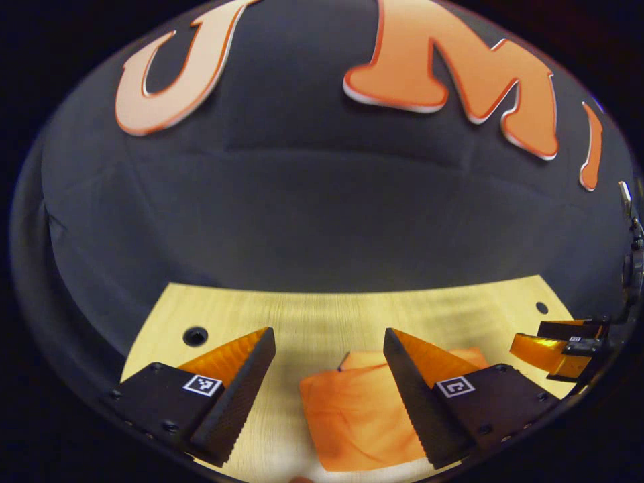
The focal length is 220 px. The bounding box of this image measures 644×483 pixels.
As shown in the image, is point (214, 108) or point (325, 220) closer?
point (214, 108)

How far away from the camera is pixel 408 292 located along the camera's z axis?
47.8cm

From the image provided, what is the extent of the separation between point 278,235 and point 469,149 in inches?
12.93

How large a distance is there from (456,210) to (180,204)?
0.440 metres

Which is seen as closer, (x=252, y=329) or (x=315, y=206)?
(x=315, y=206)

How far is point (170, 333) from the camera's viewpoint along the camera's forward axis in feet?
1.103

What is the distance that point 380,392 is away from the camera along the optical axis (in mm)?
246

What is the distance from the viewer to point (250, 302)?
0.447 m

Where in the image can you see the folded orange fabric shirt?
[363,416]

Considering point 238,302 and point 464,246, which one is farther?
point 238,302

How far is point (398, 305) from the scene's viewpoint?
44.5 centimetres

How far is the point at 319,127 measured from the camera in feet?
0.714

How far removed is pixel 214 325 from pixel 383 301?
0.377 m

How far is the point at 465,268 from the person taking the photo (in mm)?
382

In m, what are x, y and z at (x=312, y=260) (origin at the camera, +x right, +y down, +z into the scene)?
(-0.016, 0.038, 0.377)

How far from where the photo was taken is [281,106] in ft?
0.648

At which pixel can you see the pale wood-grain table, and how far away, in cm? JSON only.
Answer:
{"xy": [316, 315], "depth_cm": 42.1}

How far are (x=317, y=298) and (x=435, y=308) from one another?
27.7cm

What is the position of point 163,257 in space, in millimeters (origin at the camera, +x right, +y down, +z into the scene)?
(-342, 35, 369)
